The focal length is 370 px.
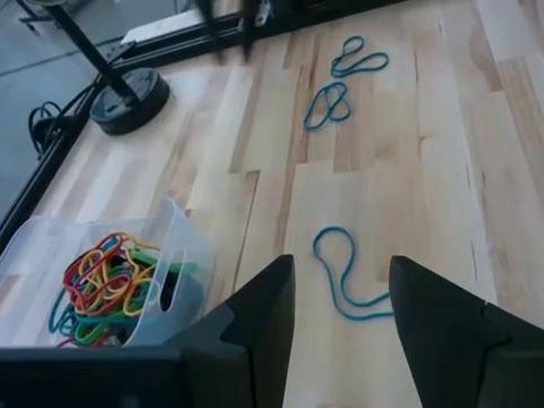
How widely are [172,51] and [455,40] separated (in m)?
0.46

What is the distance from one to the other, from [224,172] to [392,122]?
202 mm

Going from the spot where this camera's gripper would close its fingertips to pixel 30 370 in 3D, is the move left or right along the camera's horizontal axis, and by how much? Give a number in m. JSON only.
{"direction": "left", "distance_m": 0.045}

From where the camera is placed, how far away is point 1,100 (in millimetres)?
3432

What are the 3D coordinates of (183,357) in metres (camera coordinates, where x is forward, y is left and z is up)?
(0.036, 0.008, -0.015)

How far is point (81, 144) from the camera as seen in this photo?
625 millimetres

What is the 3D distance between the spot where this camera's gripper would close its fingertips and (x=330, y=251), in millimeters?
225

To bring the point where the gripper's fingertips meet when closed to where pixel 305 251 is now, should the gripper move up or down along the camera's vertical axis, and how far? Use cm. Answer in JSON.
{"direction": "down", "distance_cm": 2.4}

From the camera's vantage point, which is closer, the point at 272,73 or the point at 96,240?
the point at 96,240

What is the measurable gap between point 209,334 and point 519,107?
38.6cm

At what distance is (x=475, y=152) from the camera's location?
325mm

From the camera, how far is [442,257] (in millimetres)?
284

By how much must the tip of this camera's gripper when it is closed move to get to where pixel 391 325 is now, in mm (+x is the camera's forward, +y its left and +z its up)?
(164, -70, -73)

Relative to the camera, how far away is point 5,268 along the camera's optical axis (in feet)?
1.68

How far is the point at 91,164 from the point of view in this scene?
577 mm

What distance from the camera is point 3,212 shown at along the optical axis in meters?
2.37

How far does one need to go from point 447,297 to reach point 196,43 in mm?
652

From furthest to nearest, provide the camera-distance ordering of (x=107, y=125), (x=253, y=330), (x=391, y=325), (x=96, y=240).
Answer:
1. (x=107, y=125)
2. (x=96, y=240)
3. (x=391, y=325)
4. (x=253, y=330)

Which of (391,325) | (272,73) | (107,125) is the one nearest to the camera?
(391,325)

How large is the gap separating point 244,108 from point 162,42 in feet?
0.98

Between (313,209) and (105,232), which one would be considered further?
(105,232)

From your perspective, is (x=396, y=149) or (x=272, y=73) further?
(x=272, y=73)

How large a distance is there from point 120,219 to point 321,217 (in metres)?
0.26

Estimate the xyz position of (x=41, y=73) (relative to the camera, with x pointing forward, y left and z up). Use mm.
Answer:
(3477, 2035, 1163)

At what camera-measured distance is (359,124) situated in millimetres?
404

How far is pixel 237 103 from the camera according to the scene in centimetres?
51.8

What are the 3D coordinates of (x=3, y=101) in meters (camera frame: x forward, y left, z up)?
(3.394, 2.288, 0.881)
